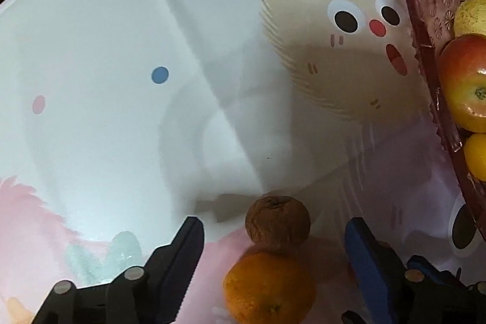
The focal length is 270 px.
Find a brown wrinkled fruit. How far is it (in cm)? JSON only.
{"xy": [278, 221], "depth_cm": 12.3}
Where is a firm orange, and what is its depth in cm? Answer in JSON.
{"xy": [268, 289], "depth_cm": 11.2}
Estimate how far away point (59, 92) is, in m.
0.124
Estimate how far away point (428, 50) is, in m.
0.091
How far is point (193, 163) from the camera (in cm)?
14.0
